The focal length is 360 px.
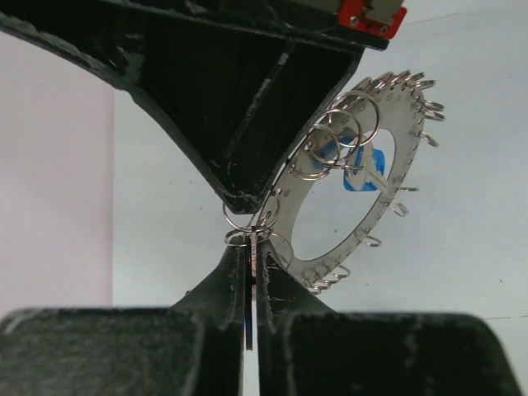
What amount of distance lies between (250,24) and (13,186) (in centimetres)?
65.0

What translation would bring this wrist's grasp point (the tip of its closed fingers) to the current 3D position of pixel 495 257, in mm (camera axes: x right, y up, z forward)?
(191, -29, 139)

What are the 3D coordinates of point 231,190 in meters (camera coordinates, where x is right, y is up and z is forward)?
(-0.013, 0.003, 0.135)

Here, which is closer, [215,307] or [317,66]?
[215,307]

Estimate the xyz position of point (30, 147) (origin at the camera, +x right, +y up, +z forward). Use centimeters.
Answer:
(-39.9, 8.7, 59.3)

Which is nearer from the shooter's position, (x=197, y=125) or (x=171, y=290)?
(x=197, y=125)

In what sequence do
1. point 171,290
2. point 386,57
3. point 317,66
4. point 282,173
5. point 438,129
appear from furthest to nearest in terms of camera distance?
point 171,290 > point 386,57 > point 438,129 > point 282,173 > point 317,66

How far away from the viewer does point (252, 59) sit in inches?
3.83

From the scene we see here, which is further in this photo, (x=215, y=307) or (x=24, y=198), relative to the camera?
(x=24, y=198)

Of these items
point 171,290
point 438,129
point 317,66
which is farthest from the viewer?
point 171,290

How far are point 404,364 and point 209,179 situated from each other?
103mm

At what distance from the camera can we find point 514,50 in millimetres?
278

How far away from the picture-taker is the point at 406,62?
1.082ft

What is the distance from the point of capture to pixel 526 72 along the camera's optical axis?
27.3cm

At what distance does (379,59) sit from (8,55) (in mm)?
578

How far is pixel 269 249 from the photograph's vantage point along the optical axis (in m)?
0.12

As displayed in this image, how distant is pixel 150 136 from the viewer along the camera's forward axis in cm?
61.2

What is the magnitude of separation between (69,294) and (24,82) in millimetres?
382

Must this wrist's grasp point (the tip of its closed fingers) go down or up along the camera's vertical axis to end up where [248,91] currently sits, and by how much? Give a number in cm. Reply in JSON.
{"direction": "up", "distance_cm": 5.1}

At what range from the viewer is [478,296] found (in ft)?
0.97

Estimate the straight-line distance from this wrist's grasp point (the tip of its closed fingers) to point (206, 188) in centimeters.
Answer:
37.6

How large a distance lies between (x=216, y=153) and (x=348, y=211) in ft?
0.92

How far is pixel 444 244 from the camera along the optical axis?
31.2cm

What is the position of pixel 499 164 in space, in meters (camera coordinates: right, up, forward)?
(0.188, 0.027, 0.285)

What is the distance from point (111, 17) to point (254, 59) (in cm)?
3.8

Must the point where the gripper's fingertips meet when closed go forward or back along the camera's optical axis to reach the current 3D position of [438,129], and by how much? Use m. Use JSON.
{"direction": "forward", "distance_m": 0.165}

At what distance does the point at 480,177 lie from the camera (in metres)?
0.29
